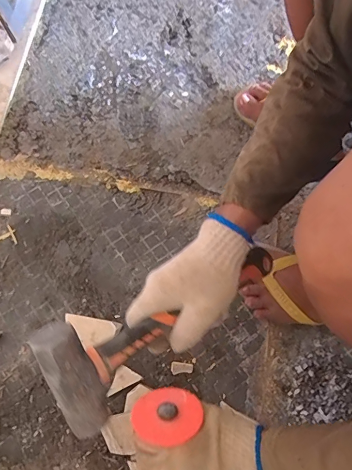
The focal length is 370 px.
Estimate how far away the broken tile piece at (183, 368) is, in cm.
55.3
